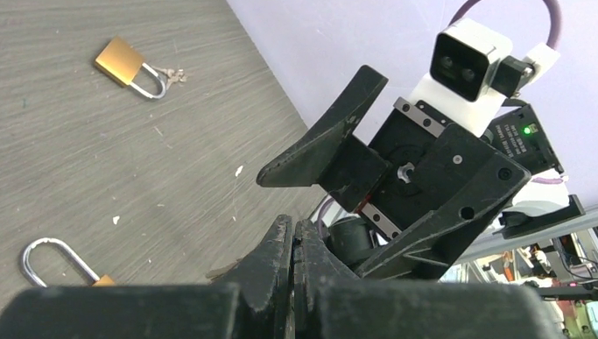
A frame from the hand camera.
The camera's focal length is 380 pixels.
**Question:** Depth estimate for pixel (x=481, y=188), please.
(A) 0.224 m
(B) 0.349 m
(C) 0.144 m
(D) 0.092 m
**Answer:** A

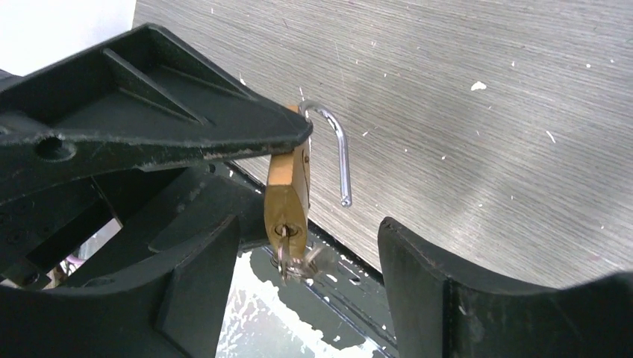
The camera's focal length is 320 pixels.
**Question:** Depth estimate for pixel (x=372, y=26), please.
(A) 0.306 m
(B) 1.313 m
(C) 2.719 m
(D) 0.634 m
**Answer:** A

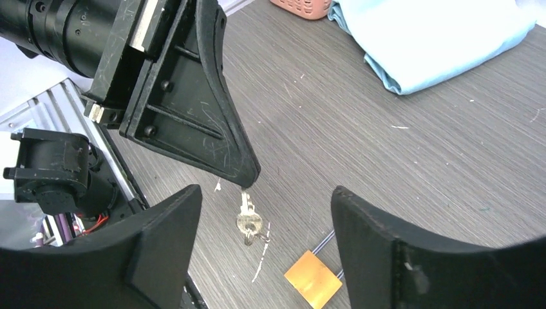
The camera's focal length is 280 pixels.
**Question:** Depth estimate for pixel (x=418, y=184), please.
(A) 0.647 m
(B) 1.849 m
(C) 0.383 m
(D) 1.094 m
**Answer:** C

